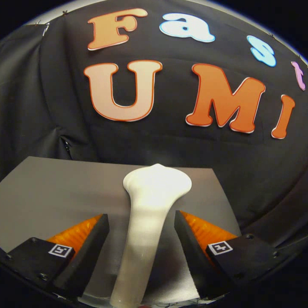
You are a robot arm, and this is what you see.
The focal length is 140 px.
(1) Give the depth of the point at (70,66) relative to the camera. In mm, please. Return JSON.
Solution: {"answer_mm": 429}
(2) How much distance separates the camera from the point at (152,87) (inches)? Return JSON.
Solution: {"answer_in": 21.0}
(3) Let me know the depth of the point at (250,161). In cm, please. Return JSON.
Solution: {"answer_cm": 78.7}
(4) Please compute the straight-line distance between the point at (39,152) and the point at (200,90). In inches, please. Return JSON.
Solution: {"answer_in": 32.7}
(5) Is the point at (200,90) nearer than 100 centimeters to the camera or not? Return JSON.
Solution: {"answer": true}
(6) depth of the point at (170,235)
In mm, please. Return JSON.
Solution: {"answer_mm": 168}
